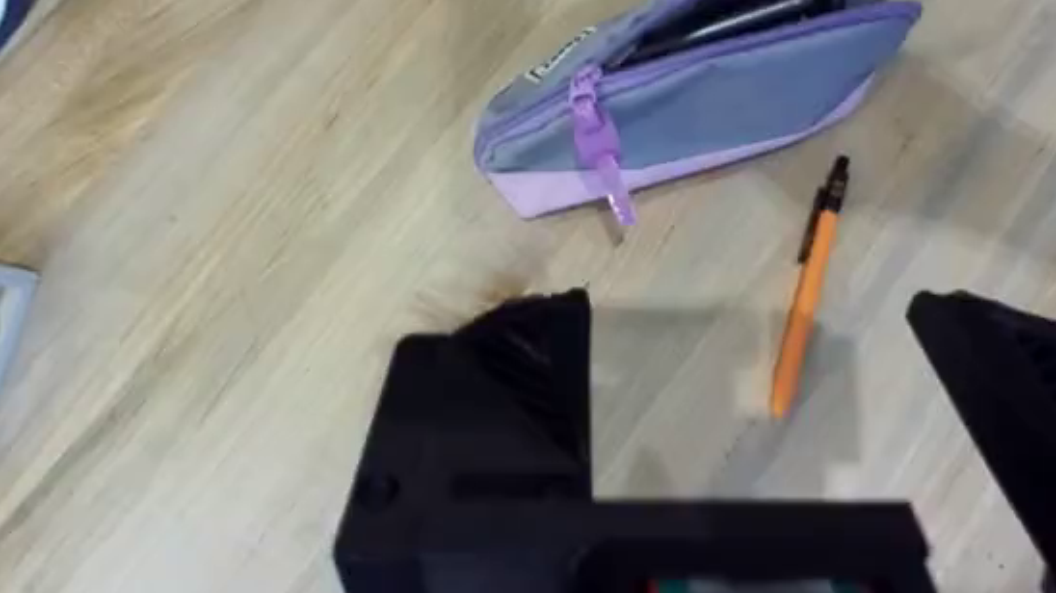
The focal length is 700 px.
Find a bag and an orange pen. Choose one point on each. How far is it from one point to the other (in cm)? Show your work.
Bag: pixel (698, 83), depth ~ 30.7 cm
Orange pen: pixel (831, 197), depth ~ 38.4 cm
Offset in the image plane ~ 9.5 cm
Depth offset = 38.4 - 30.7 = 7.7 cm
Total distance = sqrt(offset in the image plane**2 + depth offset**2) = sqrt(9.5**2 + 7.7**2) = 12.2 cm
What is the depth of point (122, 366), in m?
0.373
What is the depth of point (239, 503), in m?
0.362
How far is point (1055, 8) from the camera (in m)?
0.414
